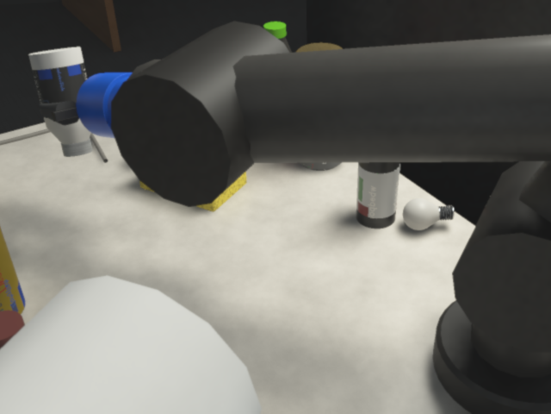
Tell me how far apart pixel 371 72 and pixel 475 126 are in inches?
3.04

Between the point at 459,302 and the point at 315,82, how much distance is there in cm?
19.9

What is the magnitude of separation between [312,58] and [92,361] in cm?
32.1

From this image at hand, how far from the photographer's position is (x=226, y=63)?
0.490 metres

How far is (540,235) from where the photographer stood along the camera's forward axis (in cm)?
44.3

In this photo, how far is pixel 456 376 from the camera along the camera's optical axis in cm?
54.5

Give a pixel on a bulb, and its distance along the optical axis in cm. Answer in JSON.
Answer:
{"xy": [425, 214], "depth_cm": 73.4}

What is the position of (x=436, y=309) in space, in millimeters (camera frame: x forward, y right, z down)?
(653, 159, 100)

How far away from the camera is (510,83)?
40.6cm

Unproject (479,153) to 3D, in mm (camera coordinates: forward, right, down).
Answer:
(434, 134, -35)

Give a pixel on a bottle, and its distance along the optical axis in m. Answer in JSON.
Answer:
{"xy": [59, 86], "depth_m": 0.670}

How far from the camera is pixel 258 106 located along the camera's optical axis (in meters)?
0.471

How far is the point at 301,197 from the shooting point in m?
0.818

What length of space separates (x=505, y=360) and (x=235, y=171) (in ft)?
0.876

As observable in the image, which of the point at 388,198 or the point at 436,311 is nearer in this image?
the point at 436,311

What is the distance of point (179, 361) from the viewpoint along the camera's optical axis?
20.8 centimetres

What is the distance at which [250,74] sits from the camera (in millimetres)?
480
